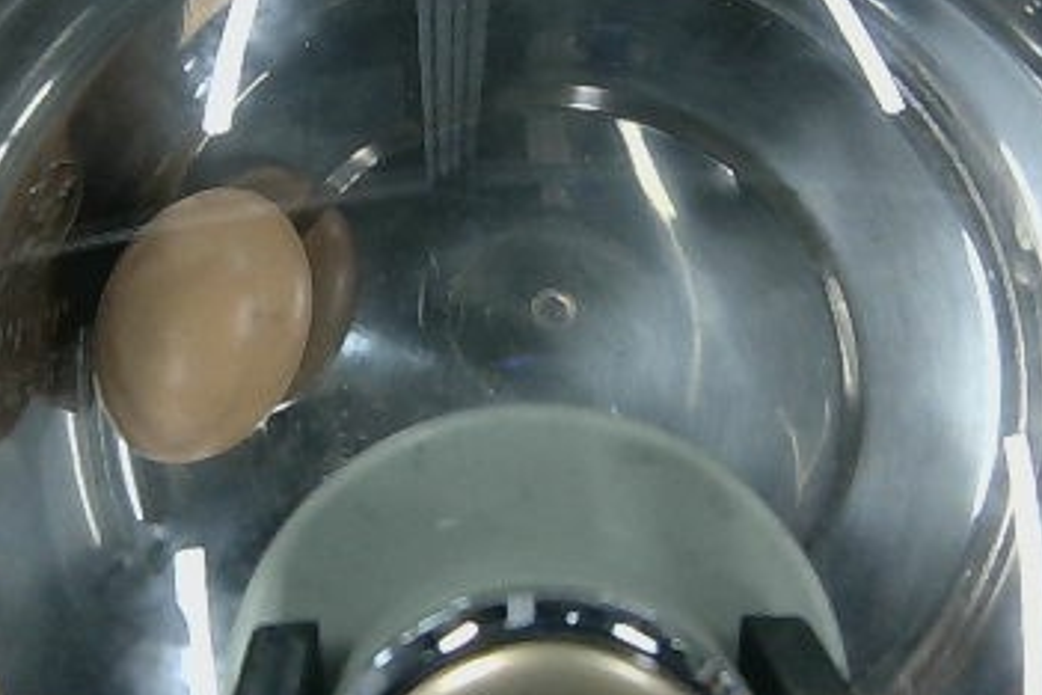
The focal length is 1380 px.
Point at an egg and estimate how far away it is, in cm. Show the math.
Position in the image: (203, 319)
Edge pixels: (141, 449), (266, 200)
Apparent span = sqrt((266 - 141)^2 + (449 - 200)^2) = 279 px
True span ≈ 5.5 cm
Depth = focal length * true span / apparent span = 1380 * 5.5 / 279 = 27.2 cm
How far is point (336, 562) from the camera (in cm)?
15.8
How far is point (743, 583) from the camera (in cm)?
15.2
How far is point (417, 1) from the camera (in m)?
0.26
